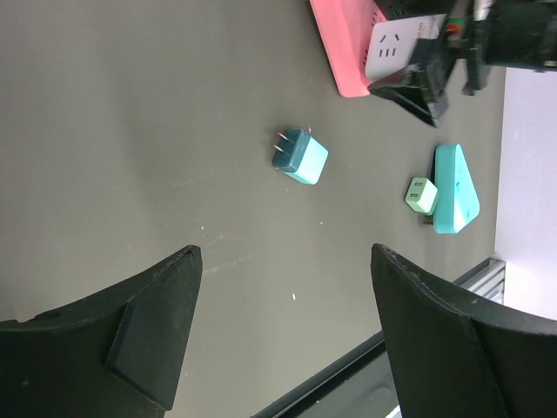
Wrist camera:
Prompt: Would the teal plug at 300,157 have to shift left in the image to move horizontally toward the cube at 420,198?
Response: No

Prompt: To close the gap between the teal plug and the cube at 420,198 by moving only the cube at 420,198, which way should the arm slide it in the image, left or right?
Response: Left

